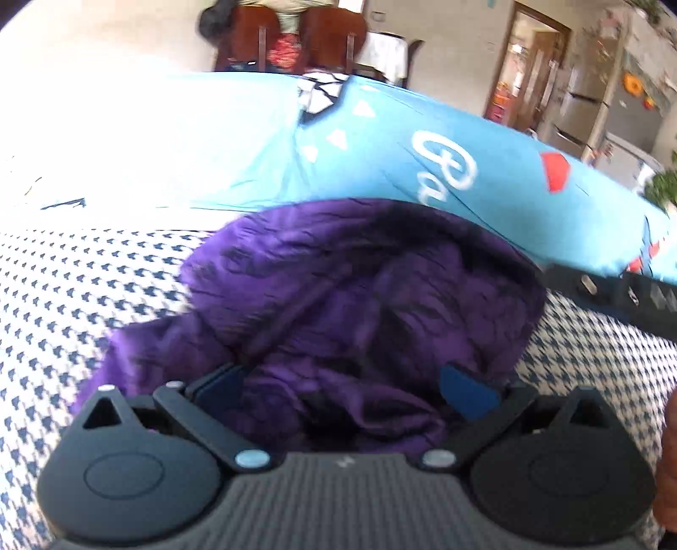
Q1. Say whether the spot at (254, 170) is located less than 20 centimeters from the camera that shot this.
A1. Nope.

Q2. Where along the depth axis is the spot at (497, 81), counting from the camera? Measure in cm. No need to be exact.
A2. 294 centimeters.

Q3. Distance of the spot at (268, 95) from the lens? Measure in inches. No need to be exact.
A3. 12 inches.

